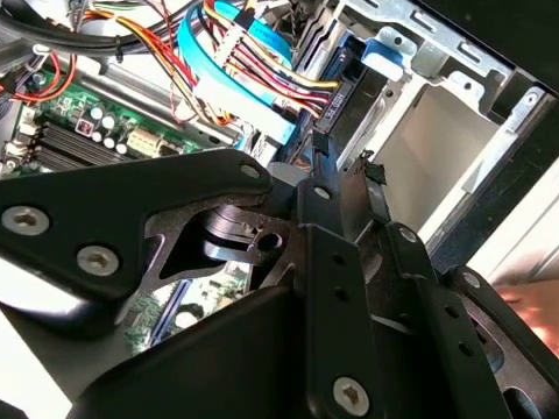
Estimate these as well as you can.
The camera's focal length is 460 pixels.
Q: The disk seen at column 339, row 89 or the spot at column 90, row 170, farther from camera?
A: disk seen at column 339, row 89
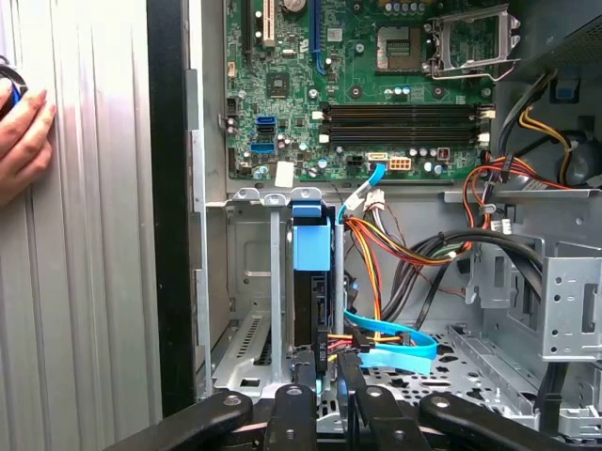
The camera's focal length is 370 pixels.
Q: The spot at column 107, row 322 or the spot at column 404, row 47, farther from camera?
A: spot at column 107, row 322
